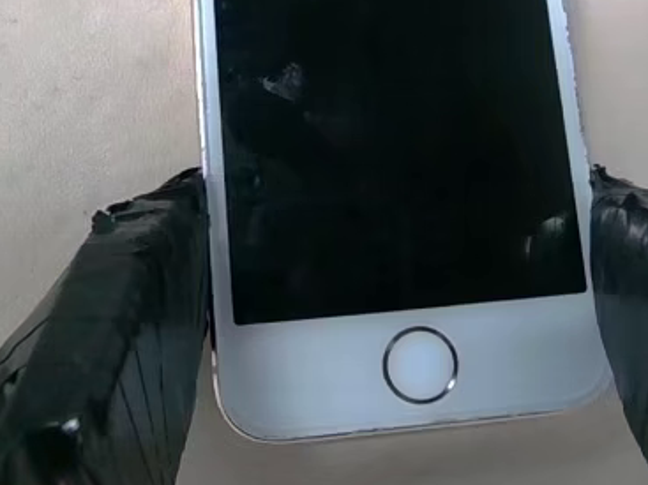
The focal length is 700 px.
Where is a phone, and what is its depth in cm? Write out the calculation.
Position in the image: (380, 30)
Endpoints: (200, 89), (571, 55)
Span in pixels = √((571 − 200)² + (89 − 55)²) = 373 px
Physical span ≈ 5.5 cm
Depth = focal length × physical span / span in pixels = 700 × 5.5 / 373 = 10.3 cm
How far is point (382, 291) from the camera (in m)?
0.097
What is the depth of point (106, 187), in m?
0.104
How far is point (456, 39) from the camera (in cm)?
10.3
